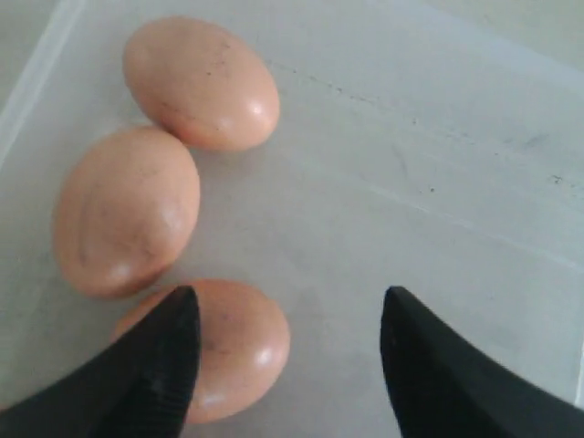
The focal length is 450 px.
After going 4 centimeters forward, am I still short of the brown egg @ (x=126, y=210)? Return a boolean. false
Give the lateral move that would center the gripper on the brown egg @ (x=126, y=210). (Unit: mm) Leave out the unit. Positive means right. -46
